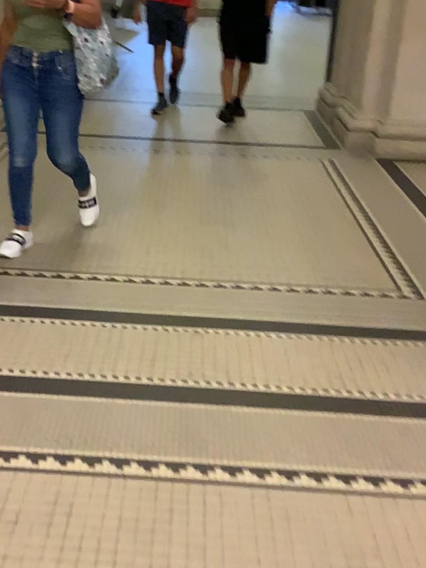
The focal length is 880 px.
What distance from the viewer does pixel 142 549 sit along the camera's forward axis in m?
2.17

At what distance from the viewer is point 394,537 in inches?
91.4

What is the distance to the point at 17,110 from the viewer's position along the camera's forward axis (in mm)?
4117

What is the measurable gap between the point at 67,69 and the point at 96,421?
1899mm

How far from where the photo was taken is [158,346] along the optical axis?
129 inches

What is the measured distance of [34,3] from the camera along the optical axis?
385 centimetres

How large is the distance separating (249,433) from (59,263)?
160 centimetres

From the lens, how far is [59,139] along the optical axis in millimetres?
4073

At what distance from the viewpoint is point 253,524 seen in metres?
2.30

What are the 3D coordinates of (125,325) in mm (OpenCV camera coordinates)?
(-342, 163, 3431)

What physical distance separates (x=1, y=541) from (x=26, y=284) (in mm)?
1742

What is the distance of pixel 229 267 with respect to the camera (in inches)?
162

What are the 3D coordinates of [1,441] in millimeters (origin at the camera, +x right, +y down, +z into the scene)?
(-620, 461, 2576)

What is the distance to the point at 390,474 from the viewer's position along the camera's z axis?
2.58 m

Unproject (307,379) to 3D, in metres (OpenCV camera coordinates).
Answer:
(0.33, 0.33, 3.11)
